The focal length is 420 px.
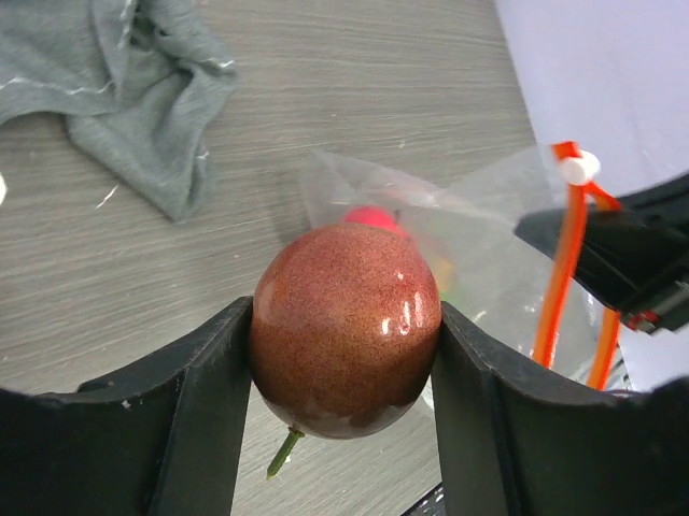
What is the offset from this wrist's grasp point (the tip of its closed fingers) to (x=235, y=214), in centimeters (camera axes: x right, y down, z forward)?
(-9.9, -5.9, 24.1)

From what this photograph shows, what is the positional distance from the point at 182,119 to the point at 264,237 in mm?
125

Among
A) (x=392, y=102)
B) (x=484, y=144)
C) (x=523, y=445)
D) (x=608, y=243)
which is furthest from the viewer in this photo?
(x=484, y=144)

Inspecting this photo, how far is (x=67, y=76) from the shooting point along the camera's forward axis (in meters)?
0.306

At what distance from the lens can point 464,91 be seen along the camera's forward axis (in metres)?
0.628

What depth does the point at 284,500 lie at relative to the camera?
0.370 m

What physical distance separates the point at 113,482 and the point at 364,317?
0.065 m

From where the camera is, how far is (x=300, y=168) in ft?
1.442

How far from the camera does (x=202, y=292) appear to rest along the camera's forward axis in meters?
0.361

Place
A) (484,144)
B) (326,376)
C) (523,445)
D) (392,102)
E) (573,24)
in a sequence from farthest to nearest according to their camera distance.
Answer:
(573,24), (484,144), (392,102), (326,376), (523,445)

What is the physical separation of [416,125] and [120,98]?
14.15 inches

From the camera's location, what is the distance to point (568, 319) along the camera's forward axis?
2.247 feet

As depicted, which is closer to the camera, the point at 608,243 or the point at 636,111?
the point at 608,243

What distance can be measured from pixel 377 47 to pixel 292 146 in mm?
207

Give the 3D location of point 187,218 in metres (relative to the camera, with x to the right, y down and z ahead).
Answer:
(-0.135, -0.035, 0.362)

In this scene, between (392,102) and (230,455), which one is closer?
(230,455)

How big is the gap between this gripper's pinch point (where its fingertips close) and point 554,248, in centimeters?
18.4

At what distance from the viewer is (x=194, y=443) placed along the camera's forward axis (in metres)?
0.088

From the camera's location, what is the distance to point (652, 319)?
0.784ft

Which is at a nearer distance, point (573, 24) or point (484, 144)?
point (484, 144)

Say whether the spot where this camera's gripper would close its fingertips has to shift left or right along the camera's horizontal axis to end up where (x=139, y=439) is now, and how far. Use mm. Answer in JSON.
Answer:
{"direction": "left", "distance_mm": 29}

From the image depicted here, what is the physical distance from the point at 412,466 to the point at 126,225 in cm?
37.3

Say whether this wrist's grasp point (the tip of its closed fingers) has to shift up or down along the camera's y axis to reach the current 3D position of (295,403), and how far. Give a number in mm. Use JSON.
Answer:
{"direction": "down", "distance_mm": 22}

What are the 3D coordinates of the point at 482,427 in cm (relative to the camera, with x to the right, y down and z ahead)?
(2.8, 3.4, 8.6)

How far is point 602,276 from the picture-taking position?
261 millimetres

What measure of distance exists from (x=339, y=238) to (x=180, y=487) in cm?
7.3

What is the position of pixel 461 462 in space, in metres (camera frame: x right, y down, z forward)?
(0.028, 0.049, 0.101)
